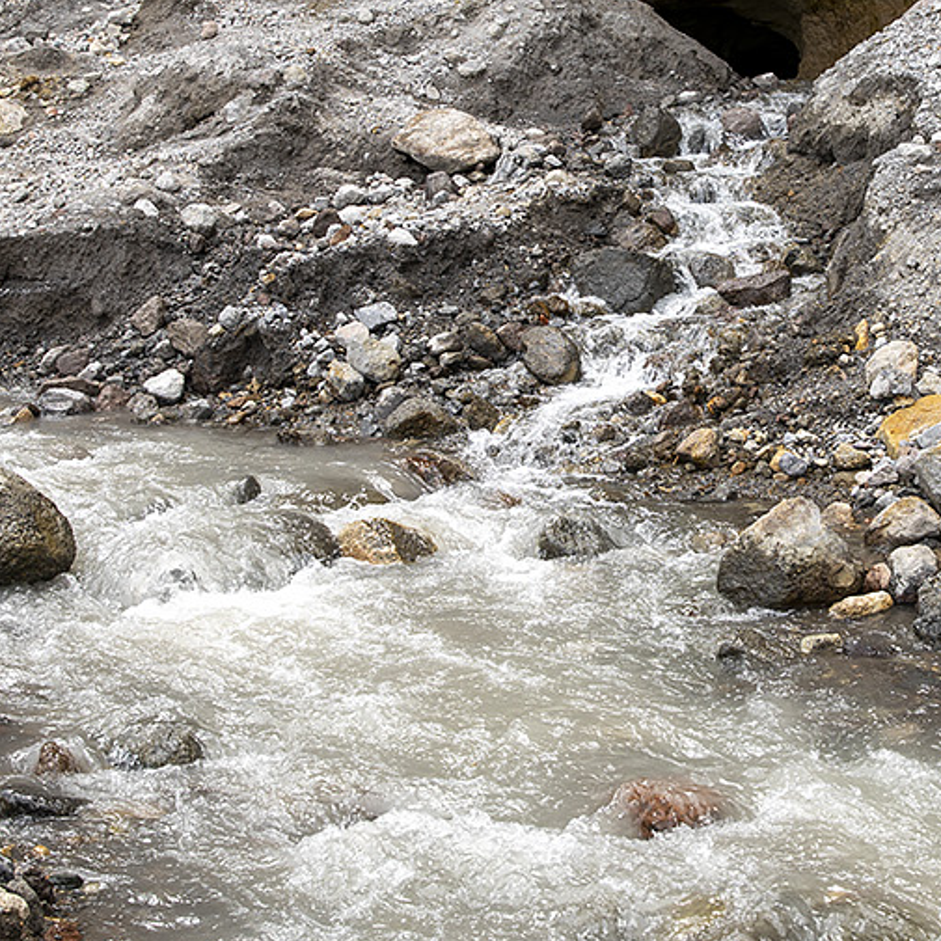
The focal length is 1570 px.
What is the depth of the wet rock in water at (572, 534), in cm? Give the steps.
Opposite edges: (537, 550), (616, 544)
Physical size ≈ 26.8 cm
Size in the image = √((616 − 537)² + (550 − 544)²) = 79 px
Distance = focal length × physical size / size in the image = 1570 × 26.8 / 79 = 532.6 cm
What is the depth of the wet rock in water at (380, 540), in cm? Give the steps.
Opposite edges: (337, 540), (432, 541)
Physical size ≈ 31.2 cm
Size in the image = √((432 − 337)² + (541 − 540)²) = 95 px
Distance = focal length × physical size / size in the image = 1570 × 31.2 / 95 = 515.6 cm
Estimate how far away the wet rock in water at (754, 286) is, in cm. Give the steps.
Opposite edges: (723, 299), (792, 278)
Physical size ≈ 32.6 cm
Size in the image = √((792 − 723)² + (299 − 278)²) = 72 px
Distance = focal length × physical size / size in the image = 1570 × 32.6 / 72 = 710.9 cm
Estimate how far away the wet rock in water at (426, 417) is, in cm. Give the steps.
Opposite edges: (380, 427), (461, 424)
Physical size ≈ 33.6 cm
Size in the image = √((461 − 380)² + (427 − 424)²) = 81 px
Distance = focal length × physical size / size in the image = 1570 × 33.6 / 81 = 651.3 cm
